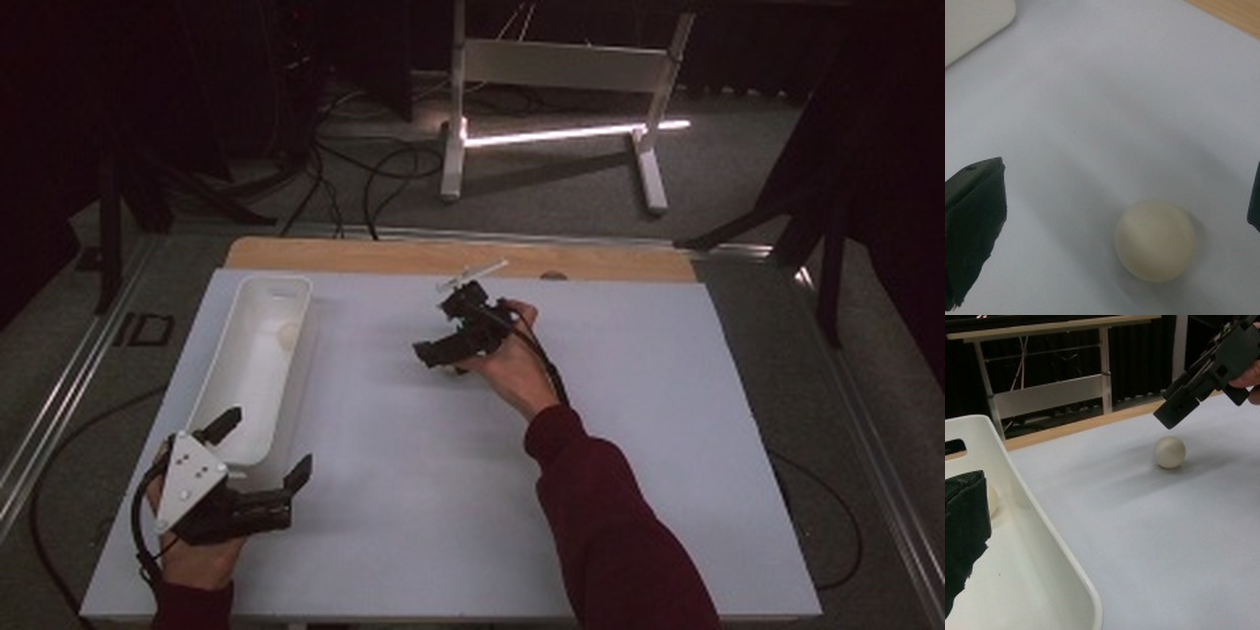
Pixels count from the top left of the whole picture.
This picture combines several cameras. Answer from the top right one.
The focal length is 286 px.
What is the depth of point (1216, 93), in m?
0.203
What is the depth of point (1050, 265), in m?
0.162
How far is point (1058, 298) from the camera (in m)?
0.154
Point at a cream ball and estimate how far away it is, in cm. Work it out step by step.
Pixel: (1155, 240)
Opposite edges: (1114, 241), (1196, 241)
Size in pixels = 1196 − 1114 = 82 px
Physical size ≈ 4.6 cm
Depth = focal length × physical size ÷ size in pixels = 286 × 4.6 ÷ 82 = 16.0 cm
